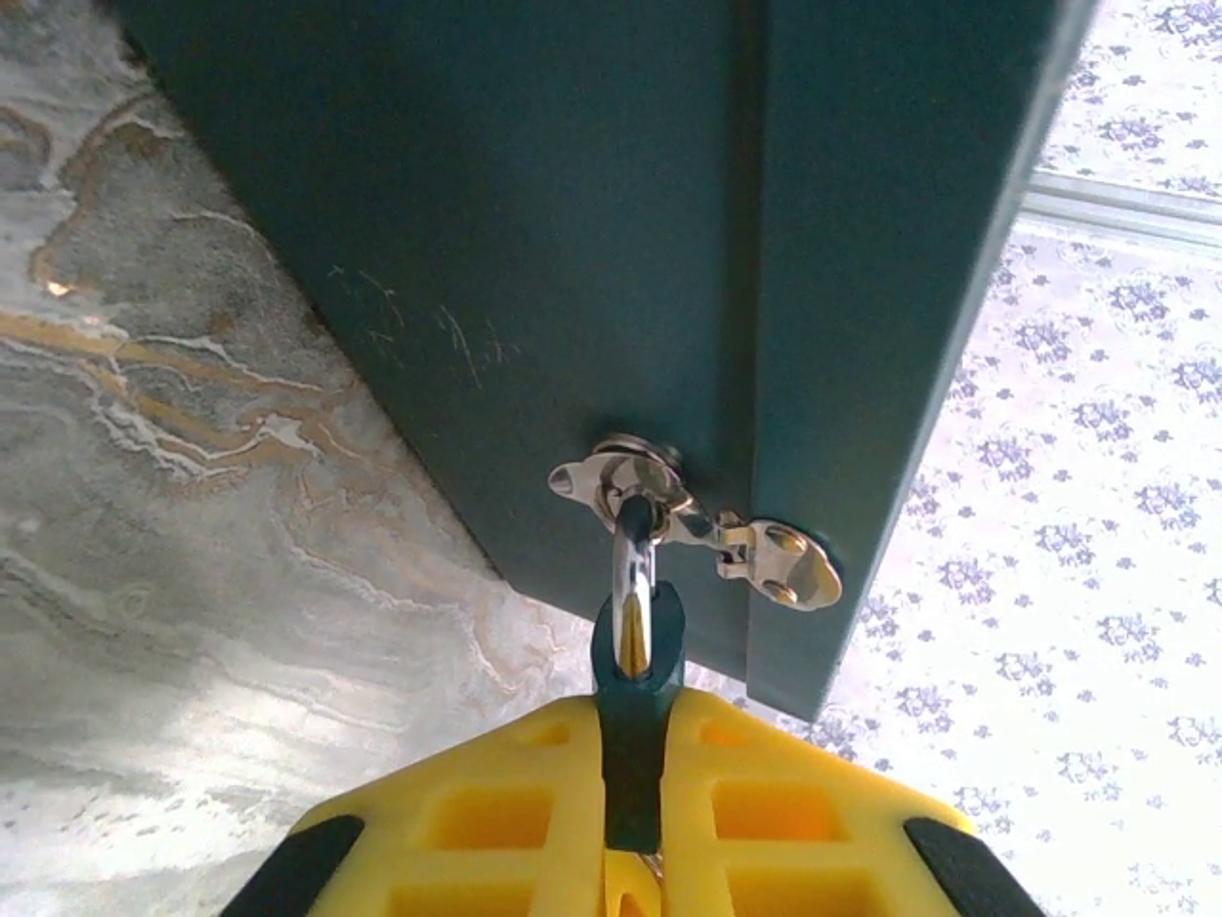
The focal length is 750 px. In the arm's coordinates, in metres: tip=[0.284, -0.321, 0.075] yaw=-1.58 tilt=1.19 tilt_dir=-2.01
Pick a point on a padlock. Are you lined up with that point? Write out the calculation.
Padlock: at (636, 665)
Where the gripper would land, going straight down: (262, 578)
Error right in the picture ≈ 0.002 m
Error up in the picture ≈ 0.016 m (measured in the arm's xy plane; from this camera angle, the point appears below the landing spot)
Picture right, in the arm's axes = (cos(yaw), sin(yaw)) = (cos(-1.58), sin(-1.58)) = (-0.009, -1.000)
Picture up, in the arm's axes = (-sin(yaw), cos(yaw)) = (1.000, -0.009)
Move = error right × picture right + error up × picture up = 0.002 × (-0.009, -1.000) + 0.016 × (1.000, -0.009) = (0.016, -0.002) m
Goal = tip + move = (0.284, -0.321) + (0.016, -0.002) = (0.300, -0.323) m
Length of the move = √(0.016² + (-0.002)²) = 0.016 m
Lined up (within 0.02 m)? 0.016 < 0.02, so yes
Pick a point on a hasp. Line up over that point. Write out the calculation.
Hasp: at (711, 535)
Where the gripper would land, going straight down: (262, 578)
Error right in the picture ≈ 0.025 m
Error up in the picture ≈ 0.010 m
Picture right, in the arm's axes = (cos(yaw), sin(yaw)) = (cos(-1.58), sin(-1.58)) = (-0.009, -1.000)
Picture up, in the arm's axes = (-sin(yaw), cos(yaw)) = (1.000, -0.009)
Move = error right × picture right + error up × picture up = 0.025 × (-0.009, -1.000) + 0.010 × (1.000, -0.009) = (0.010, -0.025) m
Goal = tip + move = (0.284, -0.321) + (0.010, -0.025) = (0.294, -0.346) m
Length of the move = √(0.010² + (-0.025)²) = 0.027 m
Lined up already (within 0.02 m)? 0.027 ≥ 0.02, so no
